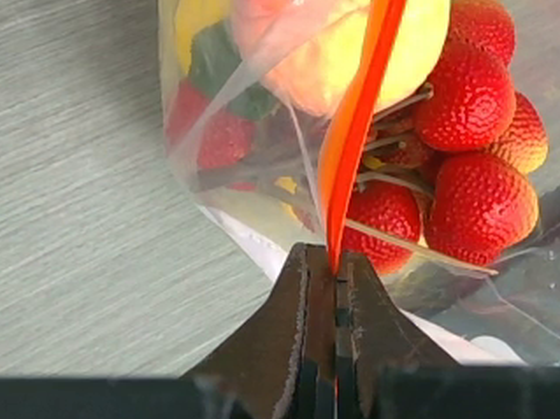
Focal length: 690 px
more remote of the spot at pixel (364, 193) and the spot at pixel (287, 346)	The spot at pixel (364, 193).
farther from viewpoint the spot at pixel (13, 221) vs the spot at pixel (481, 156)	The spot at pixel (13, 221).
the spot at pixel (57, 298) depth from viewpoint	35.2 centimetres.
